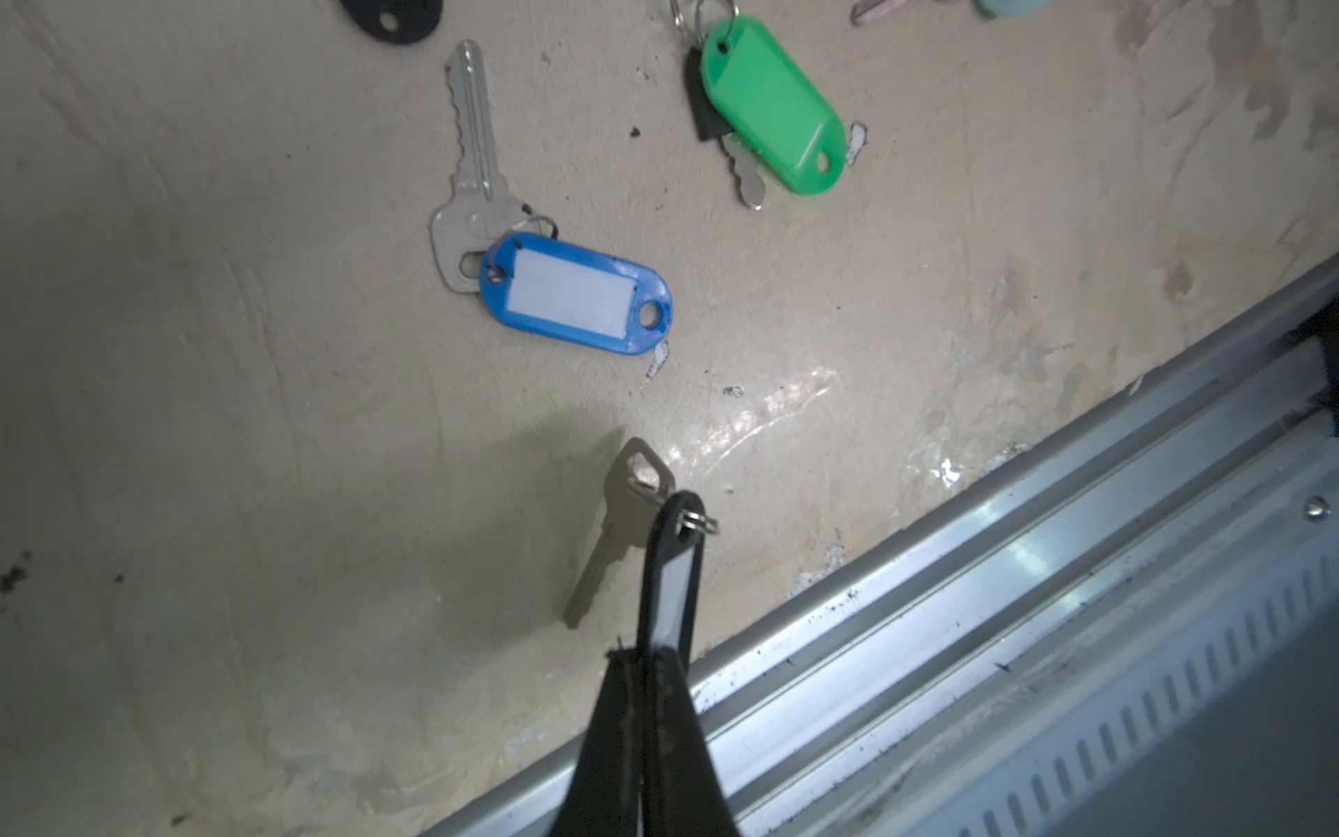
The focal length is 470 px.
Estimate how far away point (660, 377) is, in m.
0.124
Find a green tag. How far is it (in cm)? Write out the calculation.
Position in the image: (774, 106)
Endpoints: (738, 135), (807, 78)
Size in pixels = sqrt((807 - 738)^2 + (135 - 78)^2) = 89 px
Real size ≈ 2.3 cm
Distance = focal length * real size / size in pixels = 470 * 2.3 / 89 = 12.1 cm
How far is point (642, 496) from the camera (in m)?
0.121
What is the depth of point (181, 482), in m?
0.103
